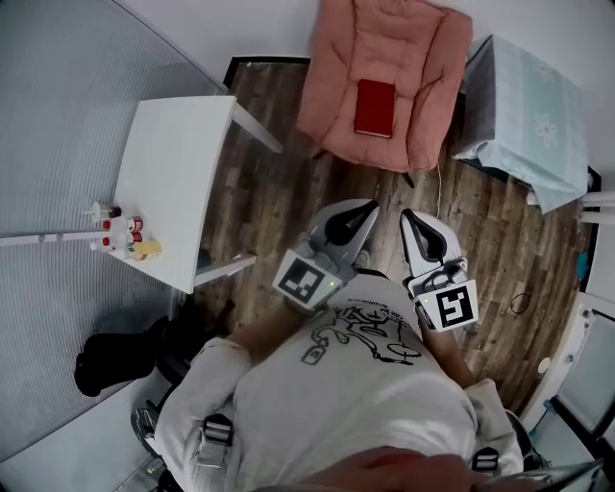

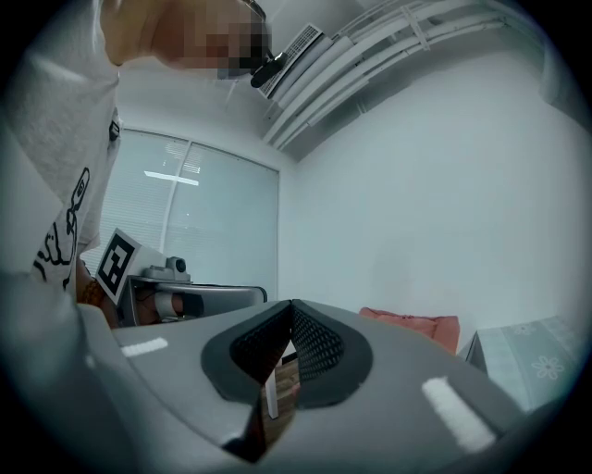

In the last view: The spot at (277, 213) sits 5.4 ft from the camera.
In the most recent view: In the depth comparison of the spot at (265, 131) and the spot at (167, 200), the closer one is the spot at (167, 200).
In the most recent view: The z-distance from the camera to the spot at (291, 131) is 5.0 ft.
